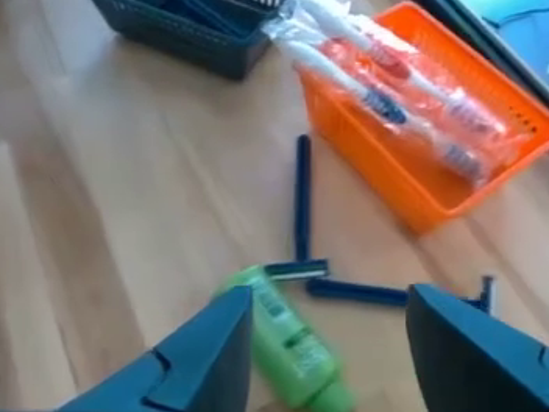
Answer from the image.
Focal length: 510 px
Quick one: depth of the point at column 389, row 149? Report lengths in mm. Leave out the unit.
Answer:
359
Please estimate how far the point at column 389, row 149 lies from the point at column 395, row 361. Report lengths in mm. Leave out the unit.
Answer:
148
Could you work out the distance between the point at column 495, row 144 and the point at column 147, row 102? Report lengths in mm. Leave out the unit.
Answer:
256
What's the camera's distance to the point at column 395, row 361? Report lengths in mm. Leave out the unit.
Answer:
295
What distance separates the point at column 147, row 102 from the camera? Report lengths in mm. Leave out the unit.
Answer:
396
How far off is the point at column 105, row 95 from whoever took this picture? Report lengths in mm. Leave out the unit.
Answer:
399
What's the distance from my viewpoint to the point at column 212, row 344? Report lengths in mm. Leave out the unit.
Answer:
75
